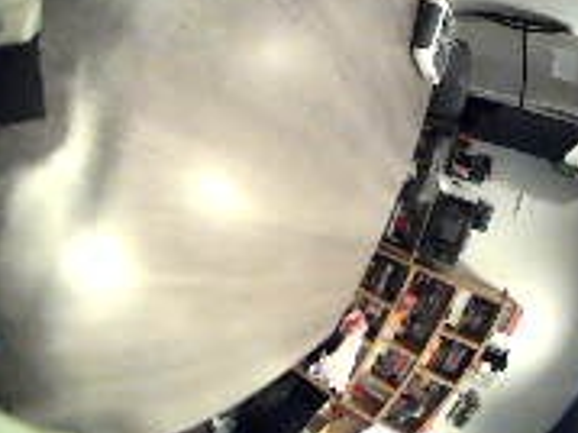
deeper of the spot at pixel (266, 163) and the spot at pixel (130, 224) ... the spot at pixel (266, 163)
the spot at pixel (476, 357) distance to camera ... 141.3 centimeters
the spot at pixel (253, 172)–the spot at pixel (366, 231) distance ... 35.9 centimeters
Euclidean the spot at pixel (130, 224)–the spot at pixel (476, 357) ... 223.7 centimeters
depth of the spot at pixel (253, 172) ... 20.3 centimeters
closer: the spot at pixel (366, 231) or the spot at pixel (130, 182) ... the spot at pixel (130, 182)
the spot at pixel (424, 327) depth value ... 185.7 centimeters
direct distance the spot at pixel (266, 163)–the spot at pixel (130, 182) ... 11.2 centimeters
